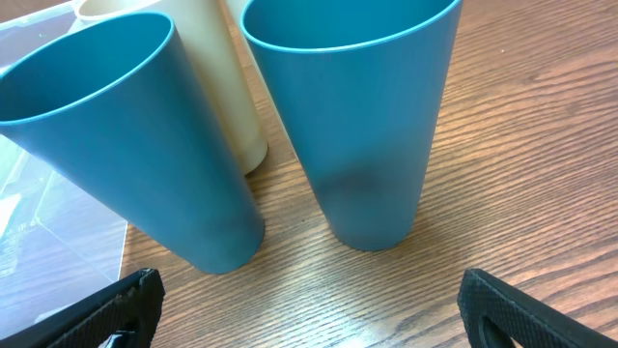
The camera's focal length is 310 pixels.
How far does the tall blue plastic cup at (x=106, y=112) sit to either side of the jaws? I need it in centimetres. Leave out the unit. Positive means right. -8
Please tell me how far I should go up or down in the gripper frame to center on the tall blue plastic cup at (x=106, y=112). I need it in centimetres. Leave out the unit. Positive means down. -4
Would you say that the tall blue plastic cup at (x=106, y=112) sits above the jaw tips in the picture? yes
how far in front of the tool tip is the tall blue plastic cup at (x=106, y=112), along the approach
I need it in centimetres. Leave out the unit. 5
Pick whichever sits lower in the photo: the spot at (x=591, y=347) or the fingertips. the spot at (x=591, y=347)
